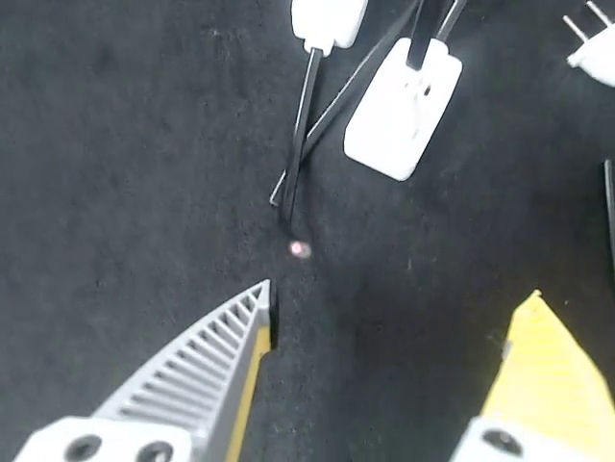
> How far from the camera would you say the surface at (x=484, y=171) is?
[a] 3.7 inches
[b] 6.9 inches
[b] 6.9 inches
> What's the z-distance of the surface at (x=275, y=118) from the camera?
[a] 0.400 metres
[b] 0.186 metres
[b] 0.186 metres
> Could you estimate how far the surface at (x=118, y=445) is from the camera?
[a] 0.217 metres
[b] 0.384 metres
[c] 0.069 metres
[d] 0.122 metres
[c] 0.069 metres
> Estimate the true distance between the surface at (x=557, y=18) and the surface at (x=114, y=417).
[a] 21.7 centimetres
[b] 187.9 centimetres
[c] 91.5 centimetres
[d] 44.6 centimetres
[a] 21.7 centimetres
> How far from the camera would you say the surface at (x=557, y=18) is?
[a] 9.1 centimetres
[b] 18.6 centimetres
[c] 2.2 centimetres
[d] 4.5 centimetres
[b] 18.6 centimetres
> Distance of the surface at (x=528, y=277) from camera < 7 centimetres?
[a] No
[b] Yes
[a] No
